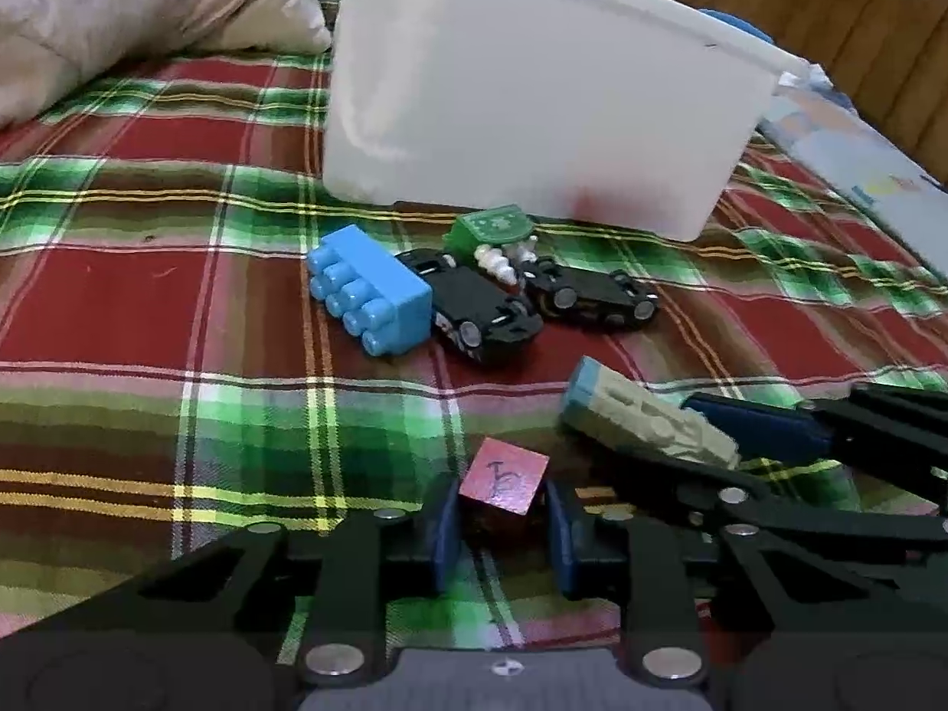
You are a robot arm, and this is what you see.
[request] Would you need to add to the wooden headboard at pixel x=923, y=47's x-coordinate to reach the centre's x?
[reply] no
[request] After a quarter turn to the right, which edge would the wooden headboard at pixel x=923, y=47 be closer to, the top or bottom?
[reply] bottom
